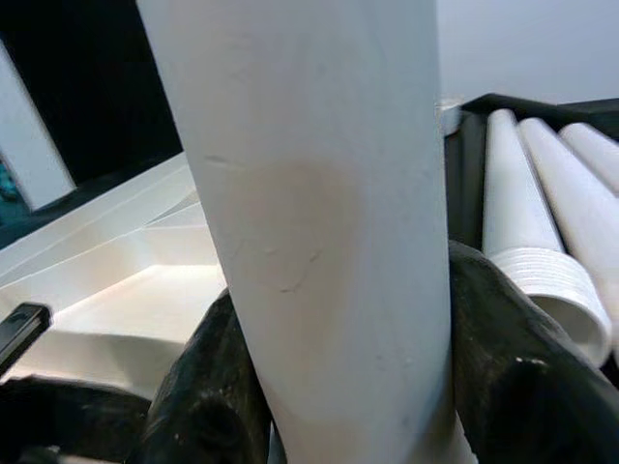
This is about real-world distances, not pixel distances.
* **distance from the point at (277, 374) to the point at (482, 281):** 3.8 cm
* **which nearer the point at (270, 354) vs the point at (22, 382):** the point at (270, 354)
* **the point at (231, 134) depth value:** 5.3 cm
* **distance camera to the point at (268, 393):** 6.5 cm
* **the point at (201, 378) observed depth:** 5.7 cm
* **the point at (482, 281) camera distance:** 6.7 cm
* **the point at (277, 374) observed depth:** 6.2 cm
